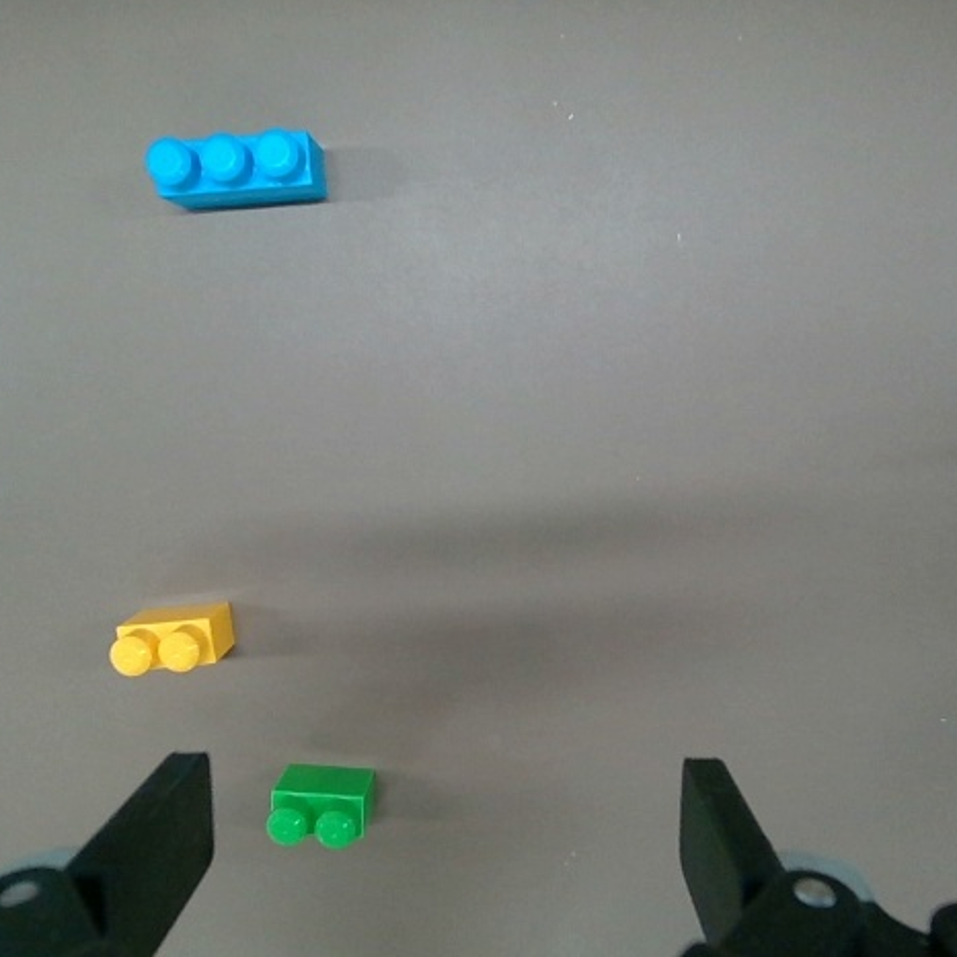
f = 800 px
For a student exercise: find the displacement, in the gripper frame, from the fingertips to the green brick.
10.8 centimetres left, then 18.7 centimetres down, then 34.7 centimetres forward.
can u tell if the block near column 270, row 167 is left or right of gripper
Left.
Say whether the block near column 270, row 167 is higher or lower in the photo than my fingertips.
Higher.
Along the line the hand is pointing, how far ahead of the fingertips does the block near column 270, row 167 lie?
31.5 centimetres.
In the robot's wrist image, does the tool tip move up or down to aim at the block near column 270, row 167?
Up.
